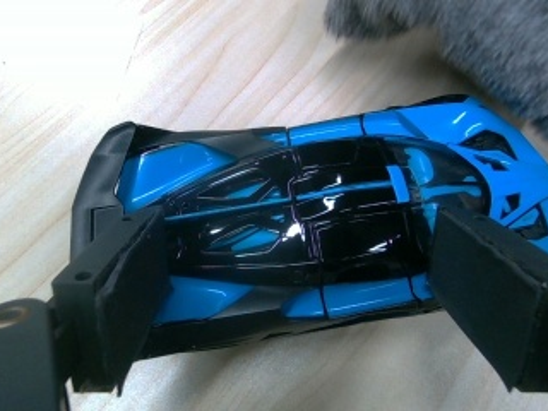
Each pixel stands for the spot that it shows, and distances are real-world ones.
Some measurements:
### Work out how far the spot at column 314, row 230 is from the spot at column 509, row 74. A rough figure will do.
Roughly 4 inches.

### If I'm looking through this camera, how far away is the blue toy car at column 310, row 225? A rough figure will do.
The camera is 4 inches from the blue toy car at column 310, row 225.

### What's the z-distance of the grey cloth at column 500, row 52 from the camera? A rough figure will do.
About 5 inches from the camera.

